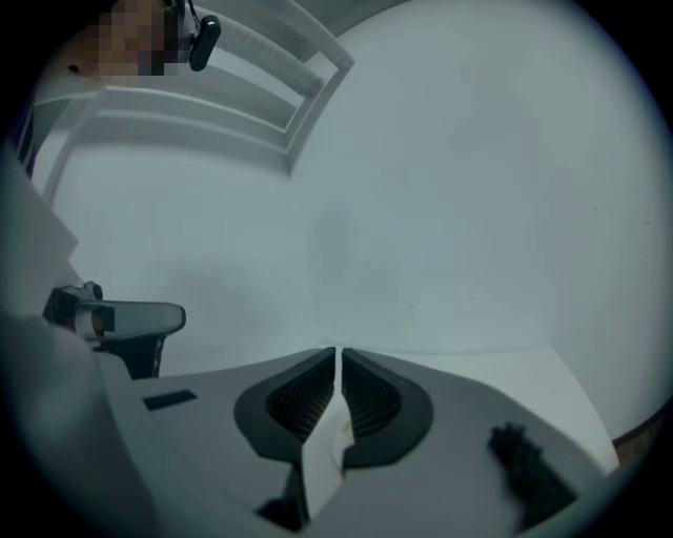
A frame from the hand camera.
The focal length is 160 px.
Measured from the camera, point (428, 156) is 14.0 inches away.
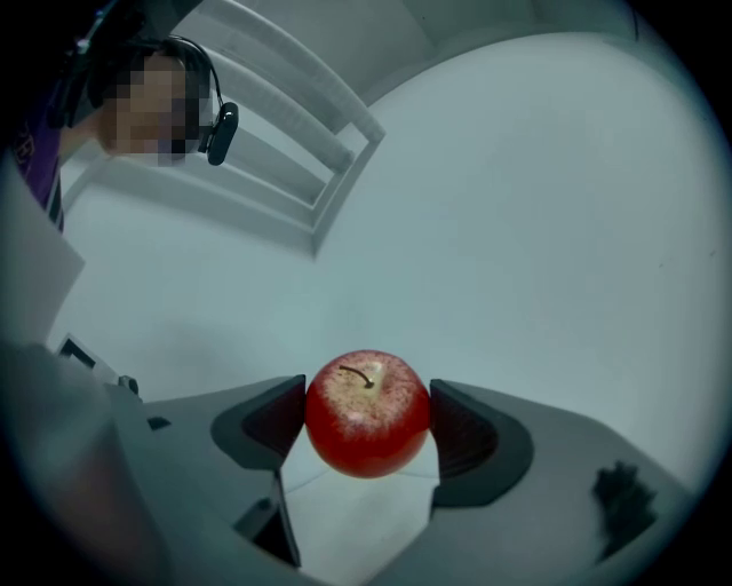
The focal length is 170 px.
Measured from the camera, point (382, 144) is 25.6 inches away.
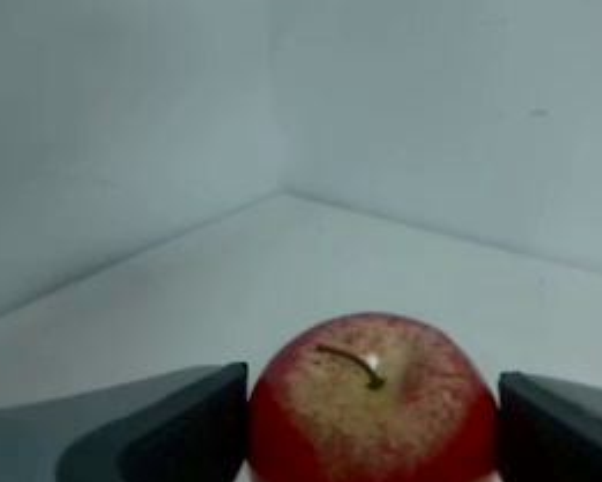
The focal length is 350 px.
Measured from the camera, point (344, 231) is 18.0 inches away.
